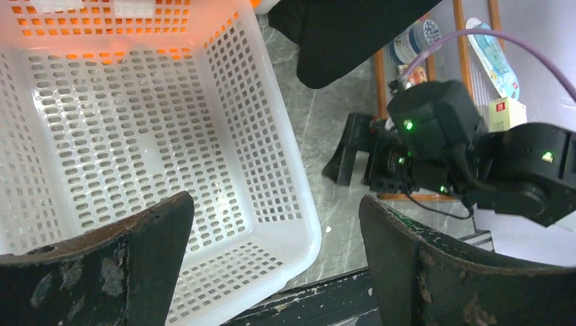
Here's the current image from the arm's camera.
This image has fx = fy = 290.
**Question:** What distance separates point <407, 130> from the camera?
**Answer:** Approx. 0.291 m

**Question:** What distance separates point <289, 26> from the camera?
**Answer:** Approx. 0.477 m

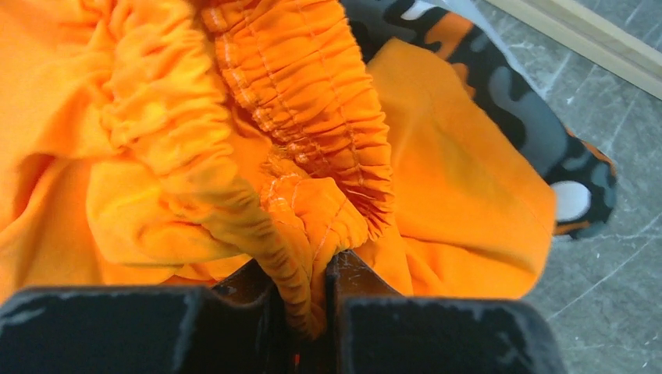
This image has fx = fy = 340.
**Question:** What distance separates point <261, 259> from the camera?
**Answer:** Approx. 0.089 m

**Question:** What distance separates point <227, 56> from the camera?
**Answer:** Approx. 0.121 m

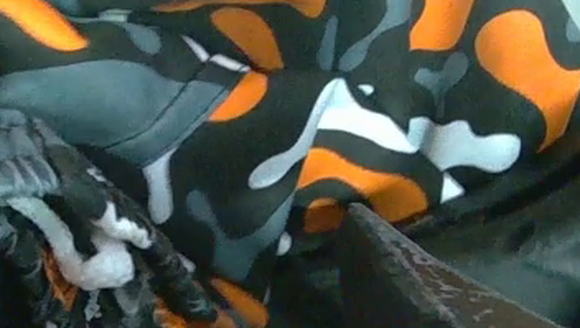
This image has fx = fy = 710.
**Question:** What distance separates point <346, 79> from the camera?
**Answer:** Approx. 0.184 m

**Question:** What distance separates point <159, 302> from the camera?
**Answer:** Approx. 0.149 m

